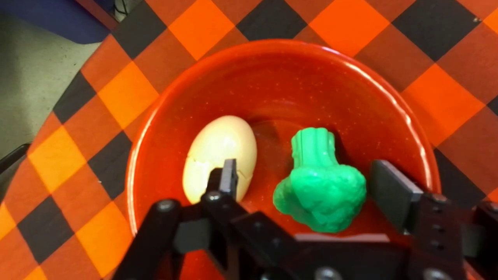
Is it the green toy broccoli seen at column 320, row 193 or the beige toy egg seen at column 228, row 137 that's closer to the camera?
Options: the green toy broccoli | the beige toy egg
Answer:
the green toy broccoli
